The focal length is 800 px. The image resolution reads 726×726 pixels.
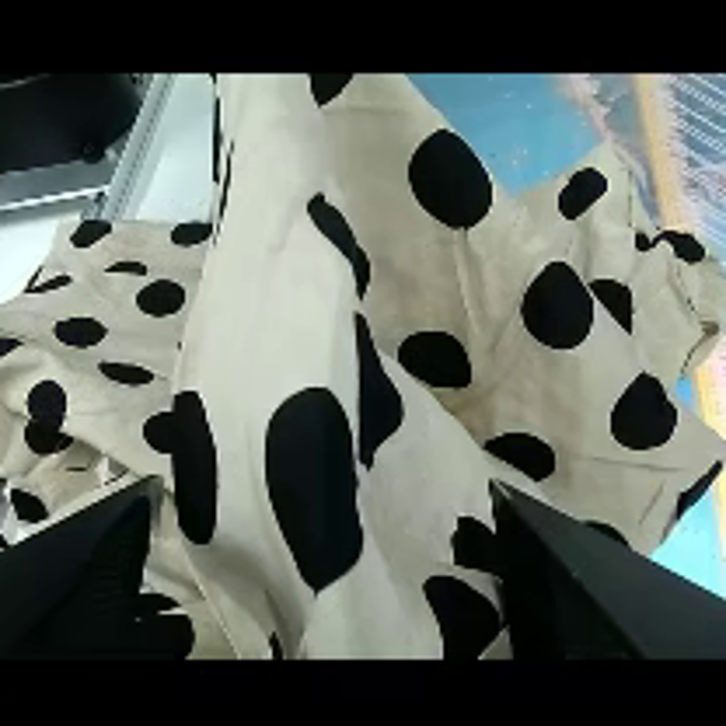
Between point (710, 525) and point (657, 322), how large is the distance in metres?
0.090

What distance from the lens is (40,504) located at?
0.423 m

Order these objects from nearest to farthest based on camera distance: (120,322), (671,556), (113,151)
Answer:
1. (671,556)
2. (120,322)
3. (113,151)

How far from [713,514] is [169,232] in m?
0.389

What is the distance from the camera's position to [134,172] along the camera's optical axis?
63.3 cm

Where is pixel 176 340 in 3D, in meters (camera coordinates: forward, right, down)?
(0.478, -0.113, -0.014)

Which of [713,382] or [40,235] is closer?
[713,382]

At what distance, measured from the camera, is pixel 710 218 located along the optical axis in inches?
17.61

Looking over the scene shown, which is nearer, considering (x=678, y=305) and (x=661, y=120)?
(x=678, y=305)

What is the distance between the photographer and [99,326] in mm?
478

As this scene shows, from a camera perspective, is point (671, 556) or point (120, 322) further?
point (120, 322)

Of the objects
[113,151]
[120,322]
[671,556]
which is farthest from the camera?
[113,151]

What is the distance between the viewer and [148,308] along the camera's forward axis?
497 mm

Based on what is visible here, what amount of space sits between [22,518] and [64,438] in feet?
0.185

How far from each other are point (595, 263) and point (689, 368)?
2.54 inches

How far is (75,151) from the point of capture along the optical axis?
0.675 metres

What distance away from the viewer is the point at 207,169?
24.12 inches

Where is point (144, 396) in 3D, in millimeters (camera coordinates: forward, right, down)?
(431, -119, 18)

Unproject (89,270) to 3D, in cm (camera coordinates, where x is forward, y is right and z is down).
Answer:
(51.8, -17.9, -6.1)

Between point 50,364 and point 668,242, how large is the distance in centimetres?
32.3

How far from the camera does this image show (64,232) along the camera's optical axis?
0.558 metres

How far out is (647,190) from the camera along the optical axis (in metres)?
0.470

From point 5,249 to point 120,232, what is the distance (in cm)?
13.1
